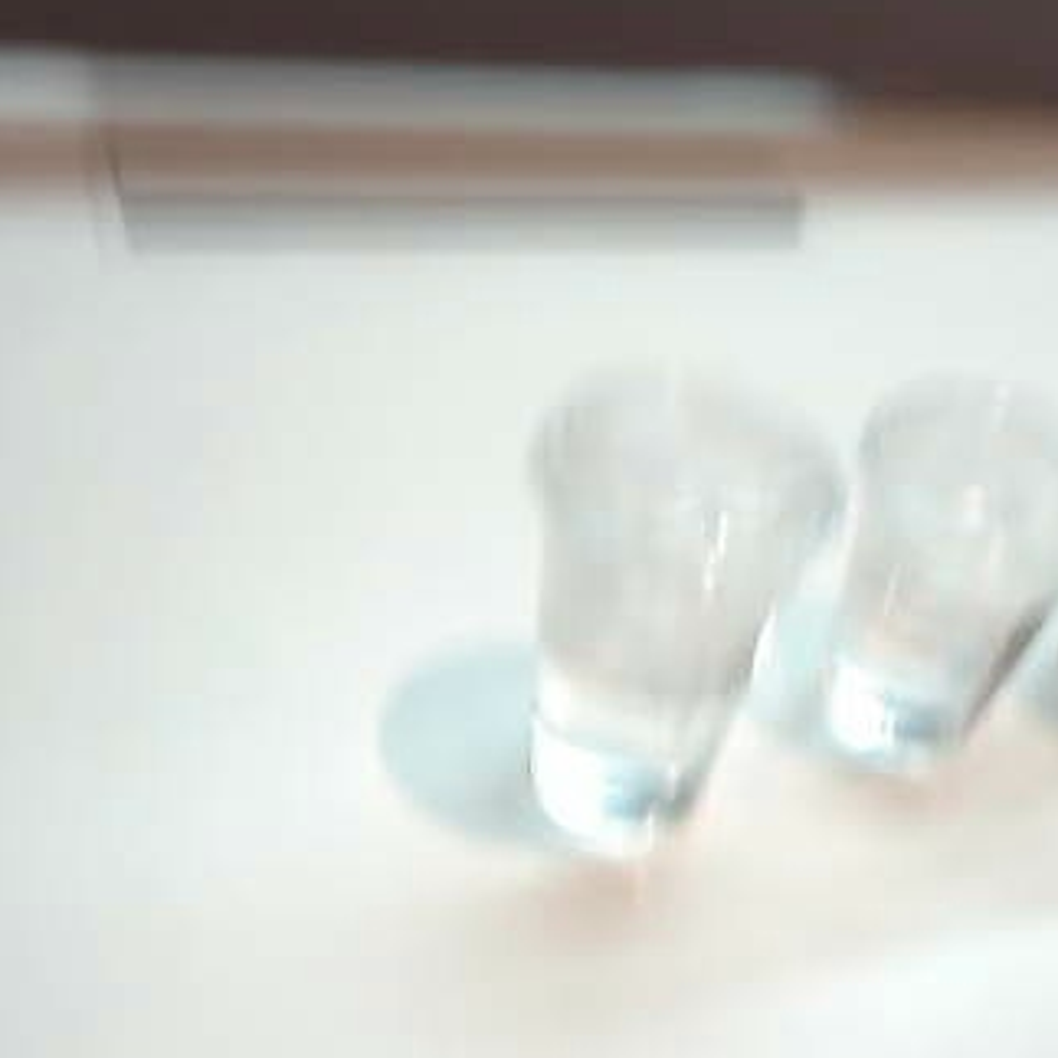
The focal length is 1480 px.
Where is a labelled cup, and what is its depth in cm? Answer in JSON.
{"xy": [692, 492], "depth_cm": 43.4}
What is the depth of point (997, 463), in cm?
51.5
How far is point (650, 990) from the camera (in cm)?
48.4
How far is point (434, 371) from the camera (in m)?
0.70
